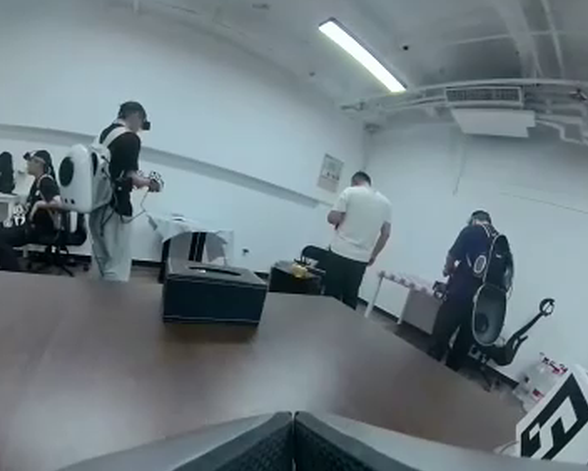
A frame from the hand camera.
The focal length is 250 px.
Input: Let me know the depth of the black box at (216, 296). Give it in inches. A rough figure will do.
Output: That's 19 in.
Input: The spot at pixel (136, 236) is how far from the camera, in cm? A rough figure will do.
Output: Somewhere near 233 cm.
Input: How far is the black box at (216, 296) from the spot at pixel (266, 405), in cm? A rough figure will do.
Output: Best guess: 25 cm.
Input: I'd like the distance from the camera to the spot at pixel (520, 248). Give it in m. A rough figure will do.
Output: The spot at pixel (520, 248) sits about 2.18 m away.
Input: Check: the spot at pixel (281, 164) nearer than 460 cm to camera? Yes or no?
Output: yes
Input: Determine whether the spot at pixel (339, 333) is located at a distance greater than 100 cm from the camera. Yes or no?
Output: no
